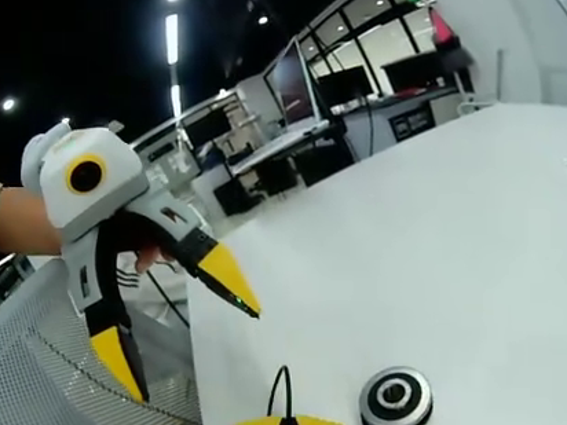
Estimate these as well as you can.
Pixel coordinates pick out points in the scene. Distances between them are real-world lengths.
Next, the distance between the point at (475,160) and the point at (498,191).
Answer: 5.6 inches
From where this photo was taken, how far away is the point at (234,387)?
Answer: 8.1 inches
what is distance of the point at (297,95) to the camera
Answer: 30.1 inches
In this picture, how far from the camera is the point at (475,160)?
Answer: 16.4 inches
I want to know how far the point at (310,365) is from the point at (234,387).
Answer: 2.7 inches
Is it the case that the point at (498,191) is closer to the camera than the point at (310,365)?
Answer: no
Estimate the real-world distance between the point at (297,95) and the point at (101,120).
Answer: 157.5 inches
